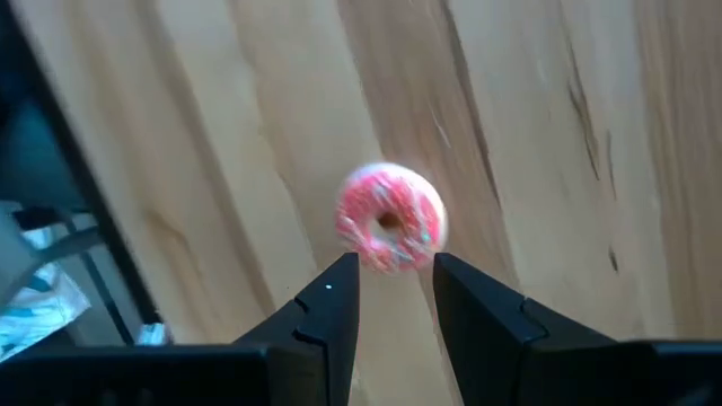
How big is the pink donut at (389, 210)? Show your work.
Real span ≈ 5.0 cm
Opposite edges: (341, 193), (443, 244)
Apparent span = √((443 − 341)² + (244 − 193)²) = 114 px
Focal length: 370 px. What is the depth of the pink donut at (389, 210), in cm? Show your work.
Distance = focal length × real span ÷ apparent span = 370 × 5.0 ÷ 114 = 16.2 cm
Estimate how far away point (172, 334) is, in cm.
25.6
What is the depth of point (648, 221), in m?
0.141
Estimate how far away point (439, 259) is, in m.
0.099
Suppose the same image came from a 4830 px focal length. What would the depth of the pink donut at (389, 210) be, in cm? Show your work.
Distance = focal length × real span ÷ apparent span = 4830 × 5.0 ÷ 114 = 211.8 cm
